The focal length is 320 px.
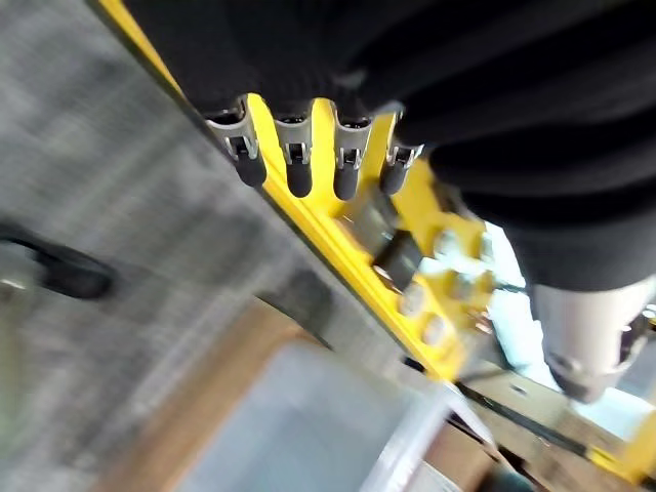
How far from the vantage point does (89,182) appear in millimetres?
496

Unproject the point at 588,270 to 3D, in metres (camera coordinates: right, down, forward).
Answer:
(0.065, 0.002, 0.083)

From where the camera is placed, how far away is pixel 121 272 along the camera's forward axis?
1.796 ft

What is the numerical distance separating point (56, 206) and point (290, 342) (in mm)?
430

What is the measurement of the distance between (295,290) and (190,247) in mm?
265

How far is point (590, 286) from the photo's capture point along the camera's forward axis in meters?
0.09

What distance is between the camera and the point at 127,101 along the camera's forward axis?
0.51 meters

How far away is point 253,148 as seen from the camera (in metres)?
0.14

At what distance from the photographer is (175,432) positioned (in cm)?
62.4

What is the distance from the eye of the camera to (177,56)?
72mm

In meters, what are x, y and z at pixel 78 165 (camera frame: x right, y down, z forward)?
(-0.388, -0.147, 0.484)

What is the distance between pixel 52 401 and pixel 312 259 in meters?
0.54

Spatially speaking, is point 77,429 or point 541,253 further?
point 77,429

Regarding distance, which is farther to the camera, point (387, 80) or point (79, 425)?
point (79, 425)

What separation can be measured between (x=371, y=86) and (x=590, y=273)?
0.240 ft

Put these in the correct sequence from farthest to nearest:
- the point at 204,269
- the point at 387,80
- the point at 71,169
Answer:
the point at 204,269, the point at 71,169, the point at 387,80

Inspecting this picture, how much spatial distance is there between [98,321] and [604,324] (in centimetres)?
65.8

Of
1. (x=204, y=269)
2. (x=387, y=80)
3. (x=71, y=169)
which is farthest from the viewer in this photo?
(x=204, y=269)

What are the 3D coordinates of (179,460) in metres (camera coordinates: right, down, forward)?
(-0.280, 0.355, 0.575)

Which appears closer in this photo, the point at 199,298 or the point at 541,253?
the point at 541,253

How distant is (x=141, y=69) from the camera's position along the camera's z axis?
511 mm

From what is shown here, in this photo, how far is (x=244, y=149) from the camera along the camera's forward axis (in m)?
0.14

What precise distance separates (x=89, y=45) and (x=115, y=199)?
22.2cm
